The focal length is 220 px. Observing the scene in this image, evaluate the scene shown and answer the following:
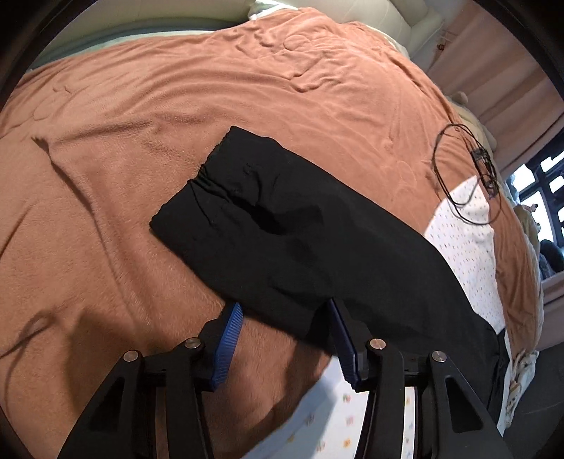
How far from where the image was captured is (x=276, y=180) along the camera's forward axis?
126 mm

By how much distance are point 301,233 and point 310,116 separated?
18.1 cm

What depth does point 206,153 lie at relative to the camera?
136 mm

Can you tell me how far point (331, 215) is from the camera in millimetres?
131

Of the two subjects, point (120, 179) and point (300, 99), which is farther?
point (300, 99)

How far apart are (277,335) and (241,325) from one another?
0.066 feet

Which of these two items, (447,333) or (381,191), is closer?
(447,333)

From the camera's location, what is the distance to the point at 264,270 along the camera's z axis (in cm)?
11.0

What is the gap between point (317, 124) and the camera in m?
0.224

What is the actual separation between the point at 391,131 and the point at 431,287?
0.277 metres

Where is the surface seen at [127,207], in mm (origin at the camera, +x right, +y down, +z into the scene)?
(-82, -20, 92)

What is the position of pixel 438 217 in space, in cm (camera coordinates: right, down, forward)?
(25.8, -4.6, 28.8)

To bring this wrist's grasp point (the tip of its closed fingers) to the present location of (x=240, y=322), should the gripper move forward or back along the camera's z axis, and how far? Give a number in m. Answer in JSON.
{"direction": "back", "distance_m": 0.032}

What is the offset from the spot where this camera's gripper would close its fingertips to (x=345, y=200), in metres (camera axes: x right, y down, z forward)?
(0.044, -0.066, 0.014)

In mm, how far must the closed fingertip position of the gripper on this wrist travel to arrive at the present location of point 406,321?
92

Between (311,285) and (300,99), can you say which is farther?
(300,99)

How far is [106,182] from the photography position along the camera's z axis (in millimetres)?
87

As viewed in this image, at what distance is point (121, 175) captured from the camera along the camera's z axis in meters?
0.094

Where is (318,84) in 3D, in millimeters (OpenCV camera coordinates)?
(56, -252, 268)

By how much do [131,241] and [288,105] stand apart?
0.725ft

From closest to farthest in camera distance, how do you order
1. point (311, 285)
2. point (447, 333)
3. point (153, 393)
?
point (153, 393) < point (311, 285) < point (447, 333)

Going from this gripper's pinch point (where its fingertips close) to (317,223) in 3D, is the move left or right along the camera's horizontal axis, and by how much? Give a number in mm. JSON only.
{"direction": "right", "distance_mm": 21}

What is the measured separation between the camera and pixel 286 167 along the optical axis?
0.135 metres

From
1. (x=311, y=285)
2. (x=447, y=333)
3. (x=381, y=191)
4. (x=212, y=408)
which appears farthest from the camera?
(x=381, y=191)

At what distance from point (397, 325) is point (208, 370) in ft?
0.409

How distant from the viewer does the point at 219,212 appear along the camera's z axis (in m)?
0.111

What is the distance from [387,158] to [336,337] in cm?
28.5
